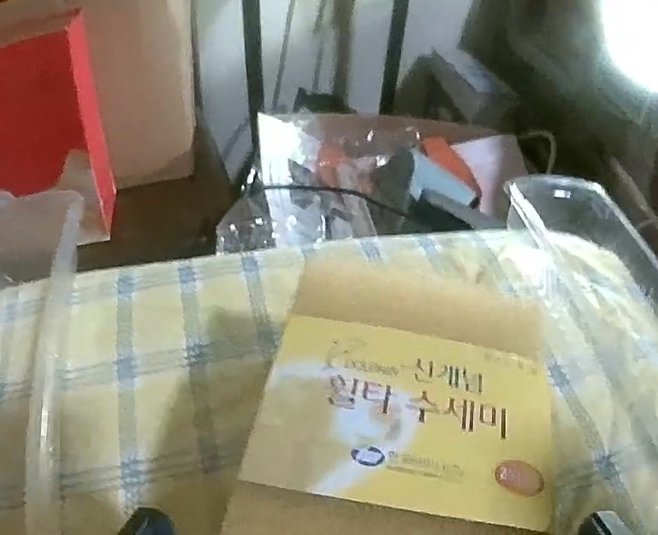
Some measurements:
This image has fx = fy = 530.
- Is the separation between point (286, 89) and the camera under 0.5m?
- no
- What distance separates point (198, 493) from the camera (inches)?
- Point (198, 493) is at a depth of 6in.
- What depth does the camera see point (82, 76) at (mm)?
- The z-distance from the camera to point (82, 76) is 450mm.
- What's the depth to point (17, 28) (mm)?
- Point (17, 28) lies at roughly 403mm from the camera.
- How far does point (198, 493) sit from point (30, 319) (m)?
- The Euclidean distance from point (30, 319) to point (198, 493) measures 0.12m.
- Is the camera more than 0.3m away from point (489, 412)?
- no
